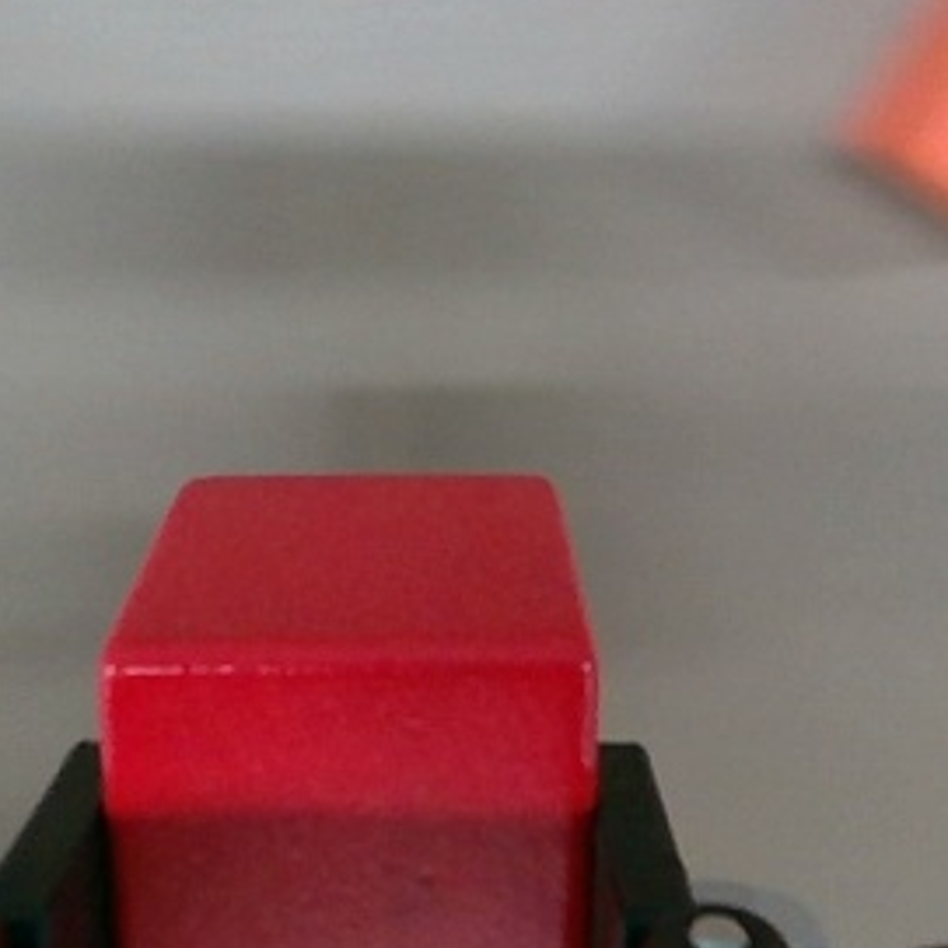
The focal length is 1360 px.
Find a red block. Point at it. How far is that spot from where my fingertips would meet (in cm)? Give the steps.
Where the fingertips would meet: at (356, 814), depth ≈ 16.4 cm
Red block: at (348, 655), depth ≈ 13.4 cm
Forward = object depth − fingertip depth = 13.4 − 16.4 = -3.0 cm
Right of the fingertips ≈ 0.1 cm
Down from the fingertips ≈ -2.7 cm
Straight-line distance = √(forward² + right² + down²) = √((-3.0)² + 0.1² + (-2.7)²) = 4.0 cm
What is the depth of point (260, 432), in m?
0.287
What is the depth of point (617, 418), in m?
0.292
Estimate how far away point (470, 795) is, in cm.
13.6
